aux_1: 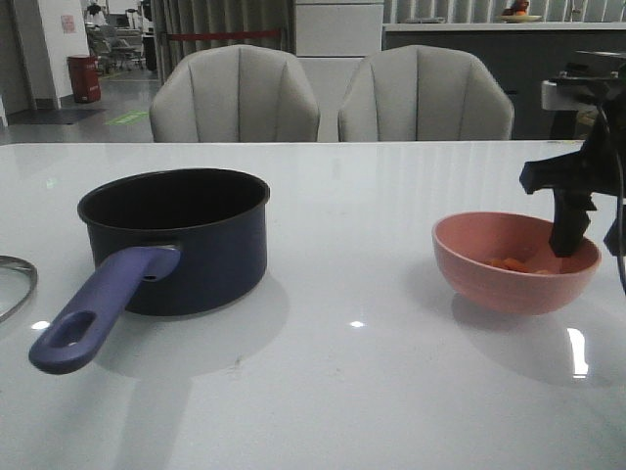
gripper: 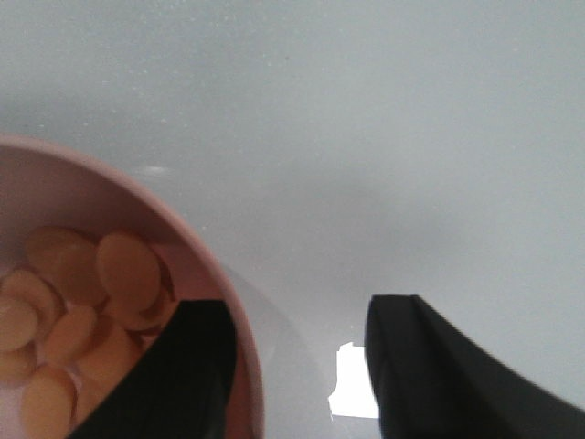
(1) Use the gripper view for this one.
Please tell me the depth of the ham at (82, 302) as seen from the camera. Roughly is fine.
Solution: about 15 cm
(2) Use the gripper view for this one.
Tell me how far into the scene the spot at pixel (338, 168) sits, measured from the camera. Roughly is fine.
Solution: about 17 cm
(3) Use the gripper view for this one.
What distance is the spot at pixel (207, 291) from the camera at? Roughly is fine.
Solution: about 15 cm
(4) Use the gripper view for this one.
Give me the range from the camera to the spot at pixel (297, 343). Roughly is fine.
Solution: about 17 cm
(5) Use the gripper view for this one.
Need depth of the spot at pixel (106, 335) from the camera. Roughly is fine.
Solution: about 16 cm
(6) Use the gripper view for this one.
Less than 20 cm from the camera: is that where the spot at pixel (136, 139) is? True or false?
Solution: true
